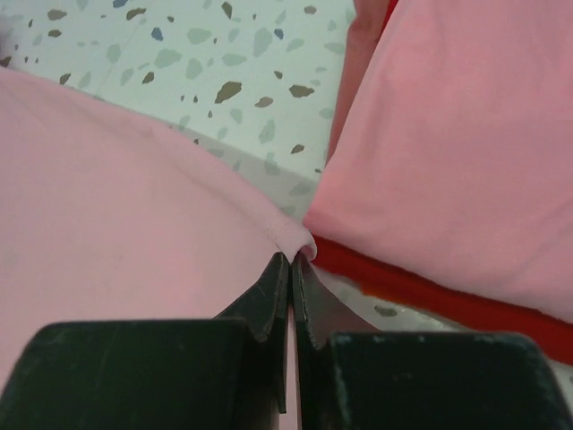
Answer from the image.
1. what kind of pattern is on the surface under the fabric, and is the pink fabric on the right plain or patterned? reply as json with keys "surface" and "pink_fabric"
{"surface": "speckled", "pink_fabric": "plain"}
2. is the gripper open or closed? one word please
closed
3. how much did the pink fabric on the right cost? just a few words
can't tell from the photo
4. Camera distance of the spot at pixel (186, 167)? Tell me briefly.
About 0.253 m.
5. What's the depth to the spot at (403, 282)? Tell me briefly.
Somewhere near 0.179 m.
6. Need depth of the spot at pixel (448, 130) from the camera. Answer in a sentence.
The camera is 0.166 m from the spot at pixel (448, 130).
